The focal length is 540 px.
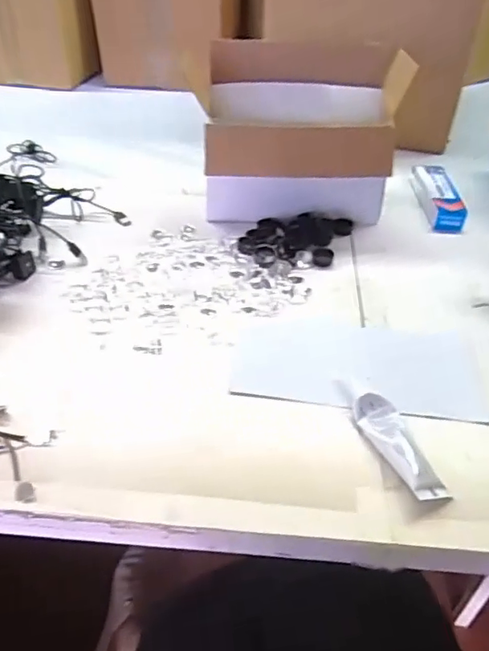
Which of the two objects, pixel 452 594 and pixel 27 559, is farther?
pixel 452 594

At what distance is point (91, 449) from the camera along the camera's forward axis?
1.474 ft

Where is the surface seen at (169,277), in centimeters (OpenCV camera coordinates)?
(-8.7, -5.5, 62.2)

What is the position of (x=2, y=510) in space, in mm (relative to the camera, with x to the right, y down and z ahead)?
(-183, 141, 403)

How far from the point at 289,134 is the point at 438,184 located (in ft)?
0.945

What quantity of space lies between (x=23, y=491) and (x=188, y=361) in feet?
0.625

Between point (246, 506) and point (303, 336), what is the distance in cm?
20.3

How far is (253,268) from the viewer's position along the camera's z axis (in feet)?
2.102

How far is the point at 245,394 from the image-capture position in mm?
501

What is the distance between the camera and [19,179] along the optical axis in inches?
26.63

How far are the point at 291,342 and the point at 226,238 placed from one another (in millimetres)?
204

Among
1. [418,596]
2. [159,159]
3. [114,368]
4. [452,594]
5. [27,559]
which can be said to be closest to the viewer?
[418,596]

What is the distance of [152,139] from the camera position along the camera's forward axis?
974mm

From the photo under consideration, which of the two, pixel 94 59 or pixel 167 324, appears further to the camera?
pixel 94 59

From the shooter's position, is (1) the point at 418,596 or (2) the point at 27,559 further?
(2) the point at 27,559

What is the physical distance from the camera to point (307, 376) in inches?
20.50

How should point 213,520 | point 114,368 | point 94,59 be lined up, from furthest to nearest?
point 94,59 > point 114,368 > point 213,520

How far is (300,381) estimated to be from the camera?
0.515 metres

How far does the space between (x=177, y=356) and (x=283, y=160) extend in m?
0.274

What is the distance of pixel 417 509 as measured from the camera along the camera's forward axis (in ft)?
1.354

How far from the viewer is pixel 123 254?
66.9 centimetres

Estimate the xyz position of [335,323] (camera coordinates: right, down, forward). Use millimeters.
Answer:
(98, -2, 580)

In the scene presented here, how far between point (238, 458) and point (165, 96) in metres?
0.878
